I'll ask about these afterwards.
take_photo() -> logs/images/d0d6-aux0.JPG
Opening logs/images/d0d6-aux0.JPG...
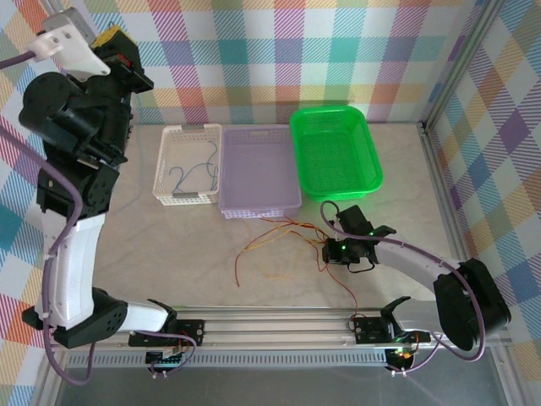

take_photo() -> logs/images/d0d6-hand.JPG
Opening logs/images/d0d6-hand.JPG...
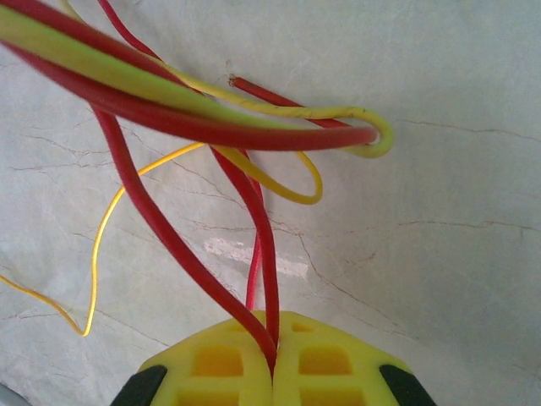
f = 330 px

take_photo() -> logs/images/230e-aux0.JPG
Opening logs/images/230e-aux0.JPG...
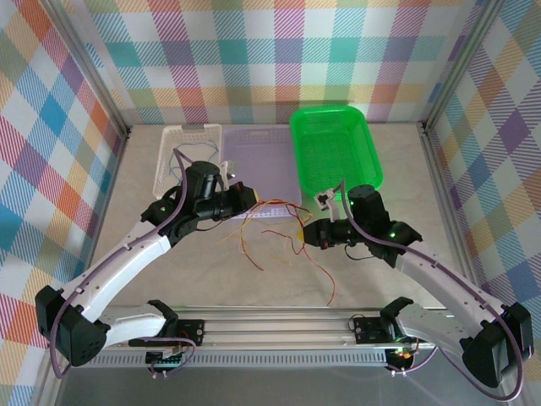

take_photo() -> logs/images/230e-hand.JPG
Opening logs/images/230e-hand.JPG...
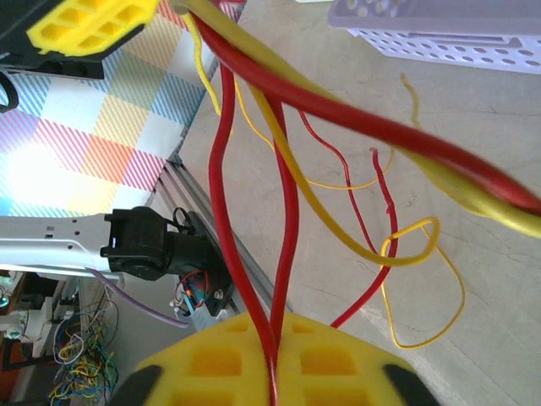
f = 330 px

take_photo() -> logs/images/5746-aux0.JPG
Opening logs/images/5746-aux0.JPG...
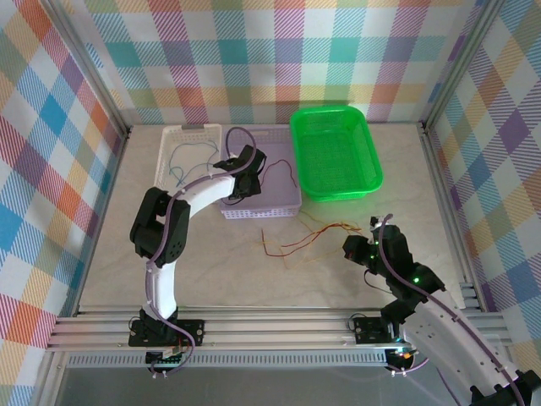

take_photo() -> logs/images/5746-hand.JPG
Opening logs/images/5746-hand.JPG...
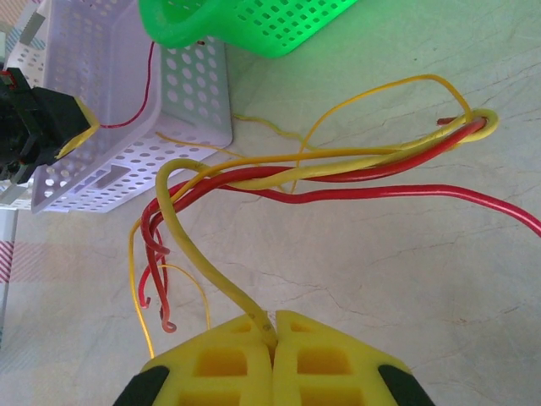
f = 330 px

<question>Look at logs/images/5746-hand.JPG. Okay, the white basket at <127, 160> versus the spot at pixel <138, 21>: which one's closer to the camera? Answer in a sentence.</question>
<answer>Comparing the white basket at <127, 160> with the spot at pixel <138, 21>, the nearer to the camera is the white basket at <127, 160>.</answer>
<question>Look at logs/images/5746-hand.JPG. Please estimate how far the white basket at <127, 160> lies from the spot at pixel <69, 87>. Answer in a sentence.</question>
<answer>The straight-line distance between the white basket at <127, 160> and the spot at pixel <69, 87> is 24.9 centimetres.</answer>
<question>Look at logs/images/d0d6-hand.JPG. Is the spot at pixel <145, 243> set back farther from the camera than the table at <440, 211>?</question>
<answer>yes</answer>
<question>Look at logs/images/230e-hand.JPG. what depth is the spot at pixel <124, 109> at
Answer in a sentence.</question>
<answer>The scene depth at the spot at pixel <124, 109> is 66.0 centimetres.</answer>
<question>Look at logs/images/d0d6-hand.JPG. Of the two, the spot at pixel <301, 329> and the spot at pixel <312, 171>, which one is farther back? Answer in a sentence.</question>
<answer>Between the spot at pixel <301, 329> and the spot at pixel <312, 171>, the one lying at greater depth is the spot at pixel <312, 171>.</answer>
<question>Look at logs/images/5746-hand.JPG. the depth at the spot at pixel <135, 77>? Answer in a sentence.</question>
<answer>Looking through the camera, the spot at pixel <135, 77> is about 43.7 centimetres away.</answer>
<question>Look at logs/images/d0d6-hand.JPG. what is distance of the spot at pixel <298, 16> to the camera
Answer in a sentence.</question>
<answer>In camera coordinates, the spot at pixel <298, 16> has a depth of 9.5 centimetres.</answer>
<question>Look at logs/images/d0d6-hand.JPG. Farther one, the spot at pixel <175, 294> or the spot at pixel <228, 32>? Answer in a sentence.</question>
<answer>Between the spot at pixel <175, 294> and the spot at pixel <228, 32>, the greater distance from the camera belongs to the spot at pixel <175, 294>.</answer>
